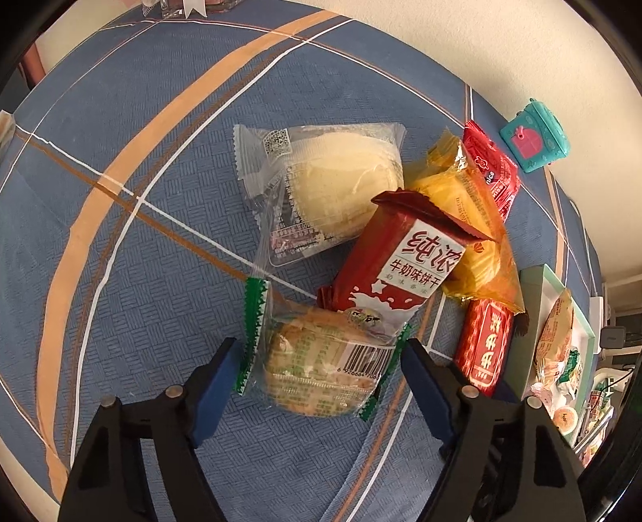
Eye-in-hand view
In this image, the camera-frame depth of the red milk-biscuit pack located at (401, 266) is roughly 9.8 cm.
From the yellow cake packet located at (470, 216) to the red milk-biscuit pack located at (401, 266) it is 5.9 cm.
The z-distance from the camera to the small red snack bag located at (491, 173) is 13.7 cm.
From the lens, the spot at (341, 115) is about 16.4 cm away.
